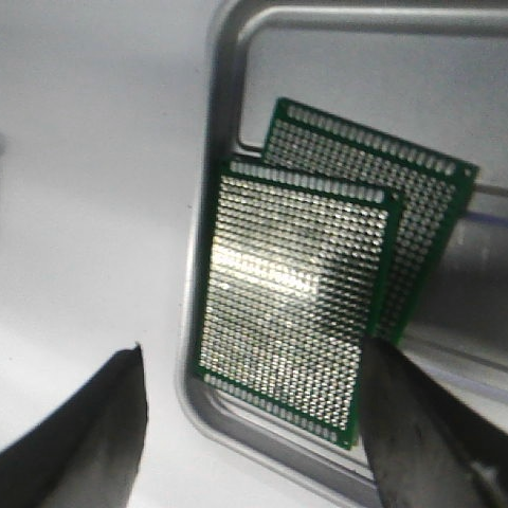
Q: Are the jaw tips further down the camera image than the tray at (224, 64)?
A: yes
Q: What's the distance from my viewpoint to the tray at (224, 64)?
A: 16.3 cm
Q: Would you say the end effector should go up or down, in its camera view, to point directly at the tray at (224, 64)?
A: up
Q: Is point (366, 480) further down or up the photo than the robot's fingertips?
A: down
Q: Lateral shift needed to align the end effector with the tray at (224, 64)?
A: 0.9 cm to the left
